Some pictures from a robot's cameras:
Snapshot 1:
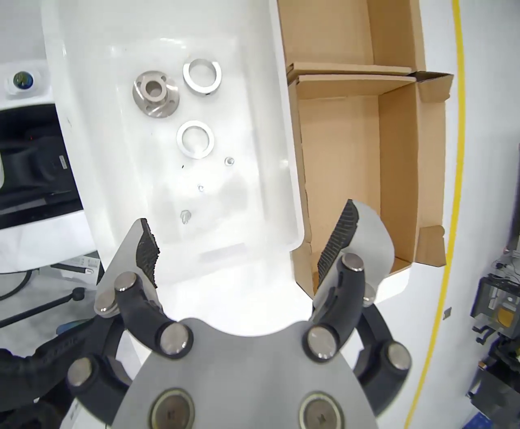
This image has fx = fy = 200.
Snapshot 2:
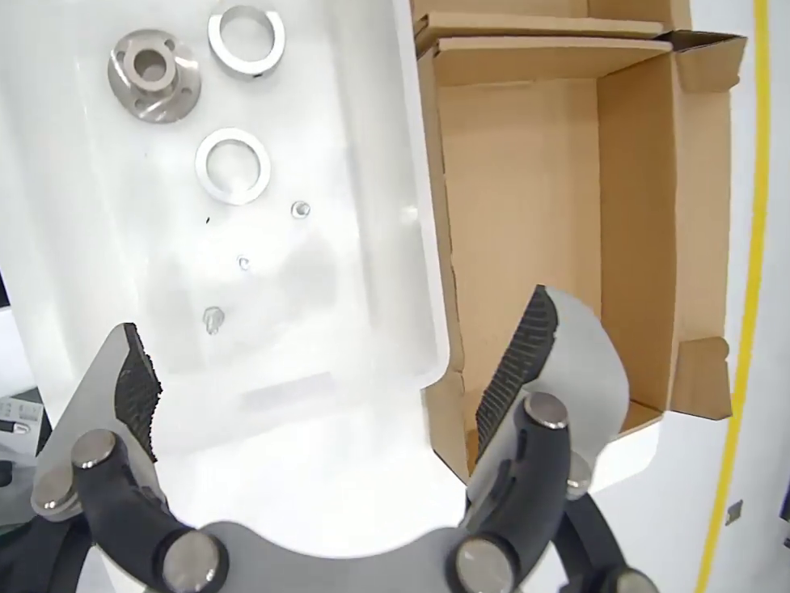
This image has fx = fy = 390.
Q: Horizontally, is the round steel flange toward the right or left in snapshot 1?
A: left
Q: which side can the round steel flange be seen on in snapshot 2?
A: left
